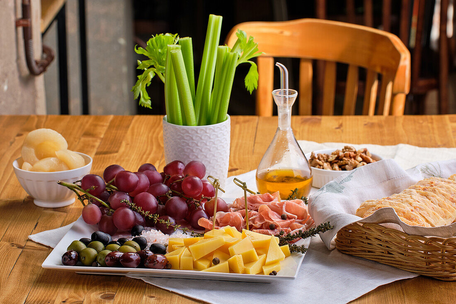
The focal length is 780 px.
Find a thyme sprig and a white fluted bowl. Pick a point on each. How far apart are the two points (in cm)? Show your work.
Thyme sprig: pixel (159, 220), depth ≈ 111.2 cm
White fluted bowl: pixel (50, 185), depth ≈ 123.0 cm
Gap in the image plane ≈ 18.9 cm
Depth gap = 123.0 - 111.2 = 11.8 cm
Total distance = sqrt(gap in the image plane^2 + depth gap^2) = sqrt(18.9^2 + 11.8^2) = 22.3 cm
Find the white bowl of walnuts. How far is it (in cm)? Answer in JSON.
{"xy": [337, 163], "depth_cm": 132.6}
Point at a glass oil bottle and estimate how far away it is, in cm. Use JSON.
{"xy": [284, 151], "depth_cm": 123.0}
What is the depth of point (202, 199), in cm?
116.3
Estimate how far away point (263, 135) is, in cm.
161.4
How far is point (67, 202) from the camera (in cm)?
127.1
